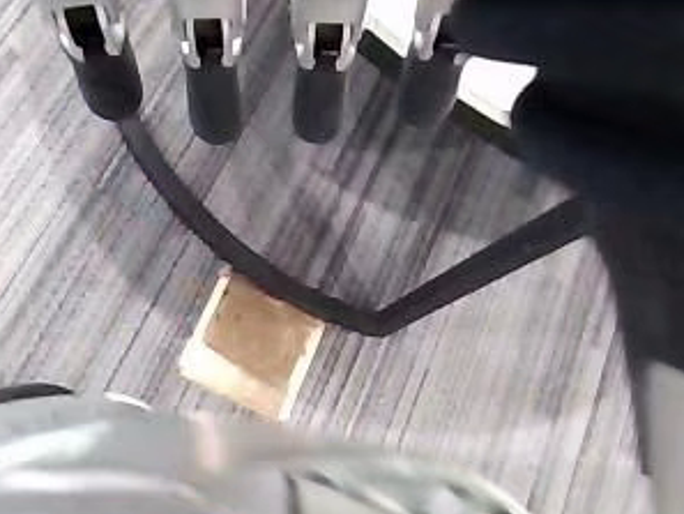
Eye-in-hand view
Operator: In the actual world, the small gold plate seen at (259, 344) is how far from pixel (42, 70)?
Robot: Best guess: 314 millimeters.
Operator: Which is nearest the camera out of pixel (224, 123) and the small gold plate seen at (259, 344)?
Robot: Pixel (224, 123) is closer to the camera.
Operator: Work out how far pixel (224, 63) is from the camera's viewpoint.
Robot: I'd say 173 millimeters.
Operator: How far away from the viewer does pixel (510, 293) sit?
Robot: The camera is 717 millimeters from pixel (510, 293).
